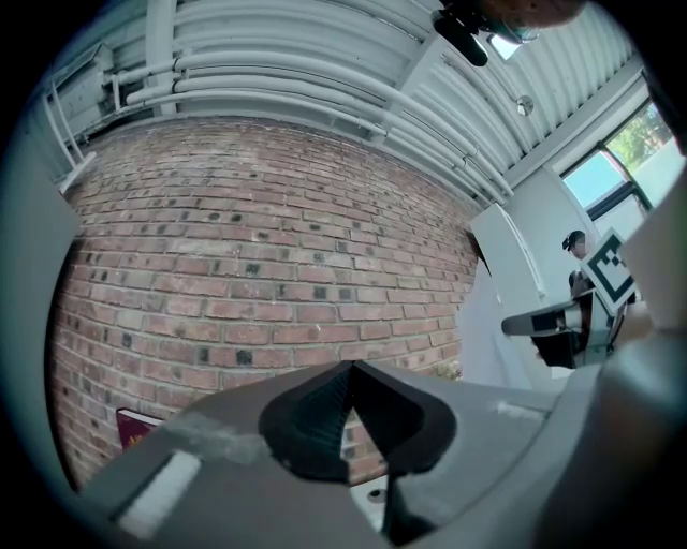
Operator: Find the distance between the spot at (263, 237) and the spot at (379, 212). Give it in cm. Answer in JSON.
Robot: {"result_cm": 52}
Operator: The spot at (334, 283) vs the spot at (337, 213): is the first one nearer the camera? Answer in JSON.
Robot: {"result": true}
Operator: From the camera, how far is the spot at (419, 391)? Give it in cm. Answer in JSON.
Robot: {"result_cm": 6}
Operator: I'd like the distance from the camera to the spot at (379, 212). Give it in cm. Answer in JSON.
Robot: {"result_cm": 72}
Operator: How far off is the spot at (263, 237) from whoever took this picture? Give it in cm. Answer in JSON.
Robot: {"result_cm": 46}
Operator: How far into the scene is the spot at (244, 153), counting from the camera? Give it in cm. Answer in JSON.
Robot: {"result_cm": 57}
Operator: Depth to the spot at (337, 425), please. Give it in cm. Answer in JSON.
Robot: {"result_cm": 8}
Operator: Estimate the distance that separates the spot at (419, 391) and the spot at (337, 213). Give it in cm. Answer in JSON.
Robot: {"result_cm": 64}
